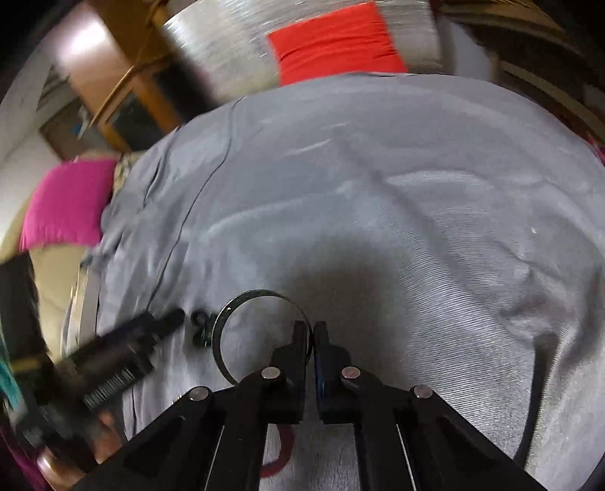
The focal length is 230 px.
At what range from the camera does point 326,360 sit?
0.083 metres

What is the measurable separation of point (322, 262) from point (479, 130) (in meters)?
0.284

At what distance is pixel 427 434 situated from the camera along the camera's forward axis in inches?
1.72

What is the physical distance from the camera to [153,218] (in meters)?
0.408

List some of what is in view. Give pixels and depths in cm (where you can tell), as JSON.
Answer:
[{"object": "thin dark metal bangle", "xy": [226, 313]}, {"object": "red ring", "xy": [281, 449]}, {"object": "grey cloth", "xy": [378, 208], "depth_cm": 19.9}]

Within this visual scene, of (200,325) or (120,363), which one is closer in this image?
(120,363)

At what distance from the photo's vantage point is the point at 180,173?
0.527 m

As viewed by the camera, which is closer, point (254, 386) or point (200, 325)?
point (254, 386)

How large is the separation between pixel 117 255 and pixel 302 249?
1.552 feet

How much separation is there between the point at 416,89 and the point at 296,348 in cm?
48.6

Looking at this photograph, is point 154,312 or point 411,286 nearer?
point 411,286

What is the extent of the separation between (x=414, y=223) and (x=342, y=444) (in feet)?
0.567

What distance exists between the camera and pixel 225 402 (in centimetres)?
6.3

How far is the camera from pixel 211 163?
45.8cm

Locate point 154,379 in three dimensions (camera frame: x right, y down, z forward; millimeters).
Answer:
(-170, 125, 200)

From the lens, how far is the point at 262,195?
0.943ft

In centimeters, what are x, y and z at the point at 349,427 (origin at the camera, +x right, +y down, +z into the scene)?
(2.8, 10.1, 12.1)

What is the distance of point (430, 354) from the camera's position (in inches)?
4.98
